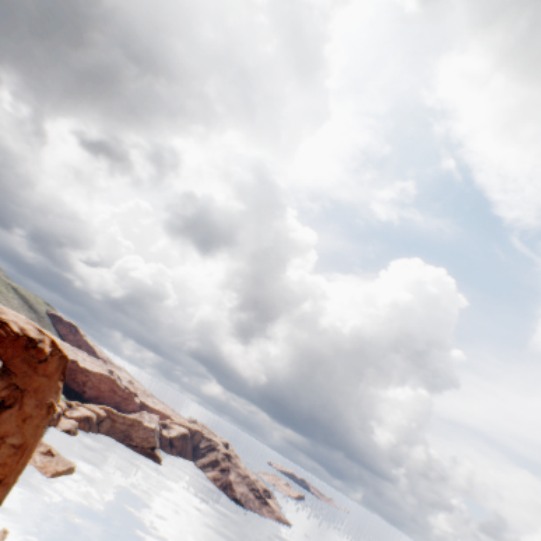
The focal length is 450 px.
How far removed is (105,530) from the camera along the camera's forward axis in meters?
63.8

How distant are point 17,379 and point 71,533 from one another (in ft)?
74.0

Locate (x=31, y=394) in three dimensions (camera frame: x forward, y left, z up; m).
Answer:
(53.88, 28.60, -15.04)

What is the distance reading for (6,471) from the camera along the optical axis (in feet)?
168

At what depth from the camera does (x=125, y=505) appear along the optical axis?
77557 millimetres

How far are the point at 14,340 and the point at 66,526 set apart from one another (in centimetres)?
2658

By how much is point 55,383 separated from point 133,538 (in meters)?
27.9

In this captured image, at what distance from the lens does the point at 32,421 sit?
177 feet

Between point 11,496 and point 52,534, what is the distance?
803 centimetres

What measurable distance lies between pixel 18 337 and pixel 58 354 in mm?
6438

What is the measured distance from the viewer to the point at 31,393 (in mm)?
53915

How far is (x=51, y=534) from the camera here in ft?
178

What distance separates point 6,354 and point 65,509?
2717 centimetres

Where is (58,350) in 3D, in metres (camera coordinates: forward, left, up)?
(57.57, 27.13, -10.34)

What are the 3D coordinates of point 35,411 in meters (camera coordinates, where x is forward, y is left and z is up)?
(54.36, 28.37, -17.22)

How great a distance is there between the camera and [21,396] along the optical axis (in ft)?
172

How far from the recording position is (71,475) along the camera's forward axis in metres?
76.4

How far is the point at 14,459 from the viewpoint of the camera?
51731mm
